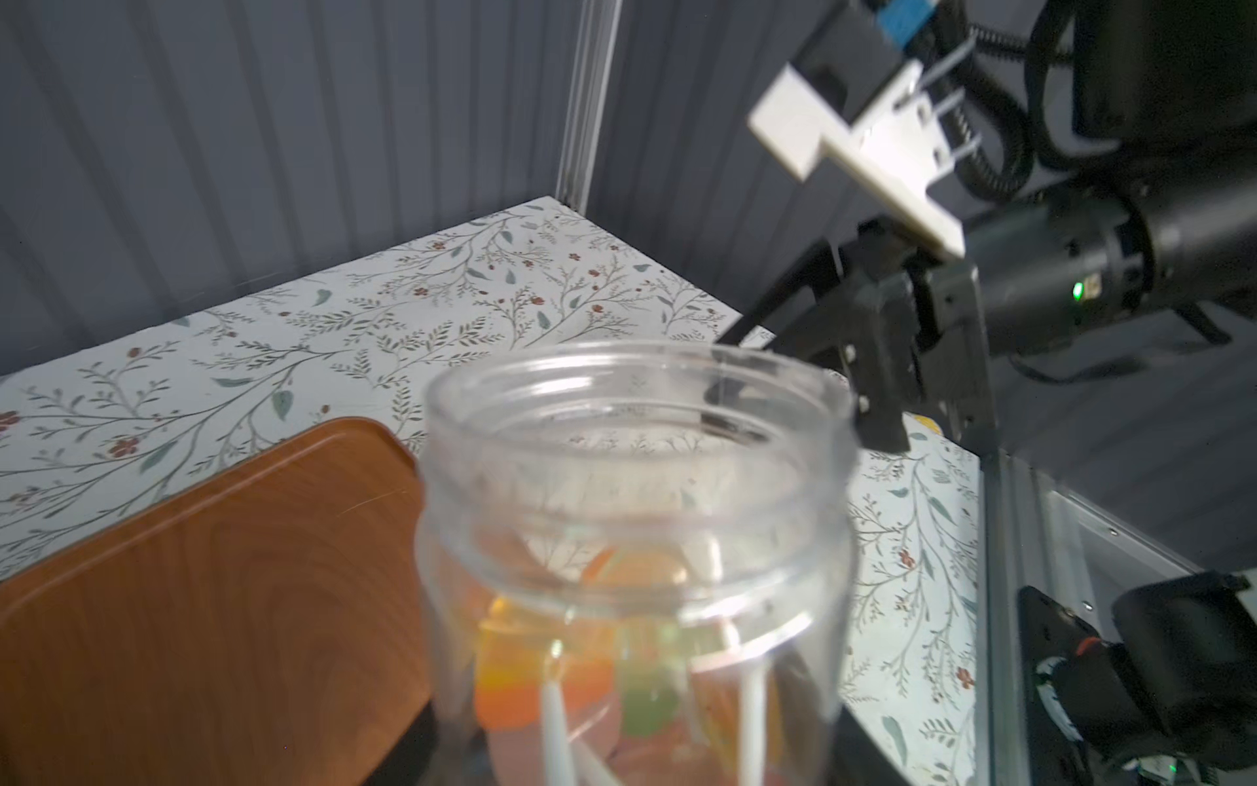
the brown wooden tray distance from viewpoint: 25.7 centimeters.
